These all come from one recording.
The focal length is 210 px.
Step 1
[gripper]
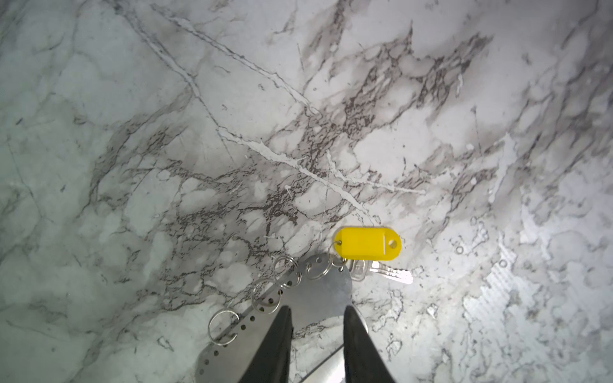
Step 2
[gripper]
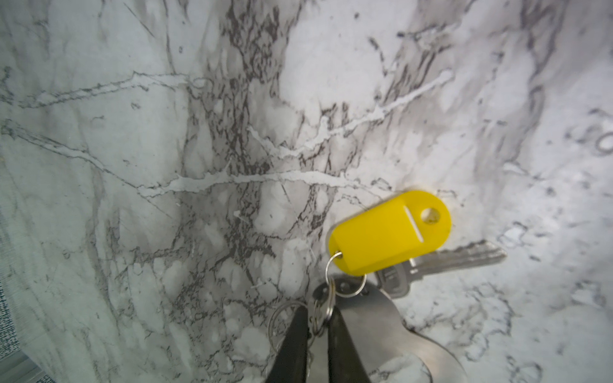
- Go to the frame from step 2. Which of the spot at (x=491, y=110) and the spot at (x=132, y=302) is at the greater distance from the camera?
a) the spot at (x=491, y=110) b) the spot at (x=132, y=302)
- b
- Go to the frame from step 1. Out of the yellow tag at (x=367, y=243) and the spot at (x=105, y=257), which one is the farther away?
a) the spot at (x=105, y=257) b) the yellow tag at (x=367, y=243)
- a
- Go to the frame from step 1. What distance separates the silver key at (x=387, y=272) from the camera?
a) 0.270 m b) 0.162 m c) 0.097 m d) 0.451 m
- b
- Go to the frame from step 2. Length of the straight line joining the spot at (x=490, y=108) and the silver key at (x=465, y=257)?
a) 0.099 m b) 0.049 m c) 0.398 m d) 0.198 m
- b
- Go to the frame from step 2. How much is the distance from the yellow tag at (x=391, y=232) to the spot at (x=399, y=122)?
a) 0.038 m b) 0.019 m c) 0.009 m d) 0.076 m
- a
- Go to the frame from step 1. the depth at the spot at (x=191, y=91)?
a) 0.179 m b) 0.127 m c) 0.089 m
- a
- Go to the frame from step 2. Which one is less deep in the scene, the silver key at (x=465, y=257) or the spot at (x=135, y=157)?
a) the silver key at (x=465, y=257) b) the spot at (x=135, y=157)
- a
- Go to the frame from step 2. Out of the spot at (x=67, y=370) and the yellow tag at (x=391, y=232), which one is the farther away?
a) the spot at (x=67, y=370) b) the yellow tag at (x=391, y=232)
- a
